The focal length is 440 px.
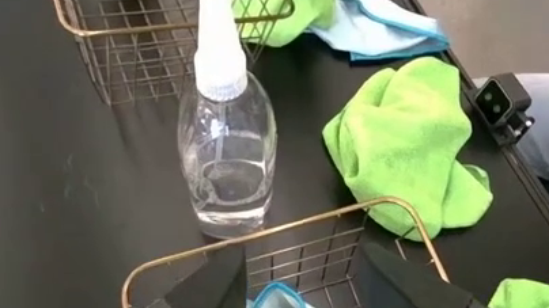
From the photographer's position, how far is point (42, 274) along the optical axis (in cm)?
41.1

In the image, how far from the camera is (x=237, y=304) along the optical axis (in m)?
0.085

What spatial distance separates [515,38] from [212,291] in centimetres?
204.5

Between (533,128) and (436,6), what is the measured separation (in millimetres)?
1217

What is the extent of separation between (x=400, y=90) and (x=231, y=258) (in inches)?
17.40

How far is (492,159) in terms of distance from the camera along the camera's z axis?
0.501 m

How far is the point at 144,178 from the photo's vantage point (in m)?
0.471

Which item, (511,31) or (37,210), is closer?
(37,210)

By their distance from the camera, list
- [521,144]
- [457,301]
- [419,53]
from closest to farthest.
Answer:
1. [457,301]
2. [419,53]
3. [521,144]

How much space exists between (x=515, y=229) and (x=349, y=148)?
0.638 ft

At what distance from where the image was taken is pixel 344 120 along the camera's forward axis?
18.93 inches

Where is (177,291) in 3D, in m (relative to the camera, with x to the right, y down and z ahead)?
(-0.017, 0.024, 0.075)

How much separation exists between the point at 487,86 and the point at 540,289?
233 mm

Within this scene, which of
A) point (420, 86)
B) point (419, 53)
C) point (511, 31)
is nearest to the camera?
point (420, 86)

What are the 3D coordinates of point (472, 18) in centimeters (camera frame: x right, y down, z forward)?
(80.9, -55.4, 186.2)

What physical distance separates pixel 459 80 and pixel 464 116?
3.49 inches

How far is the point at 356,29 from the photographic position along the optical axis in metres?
0.575

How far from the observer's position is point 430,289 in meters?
0.077

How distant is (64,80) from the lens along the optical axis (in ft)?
1.756

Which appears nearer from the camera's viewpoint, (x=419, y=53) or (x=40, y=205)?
(x=40, y=205)

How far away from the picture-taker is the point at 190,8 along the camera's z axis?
60.9cm

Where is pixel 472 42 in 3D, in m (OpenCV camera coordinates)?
(0.779, -0.437, 1.787)
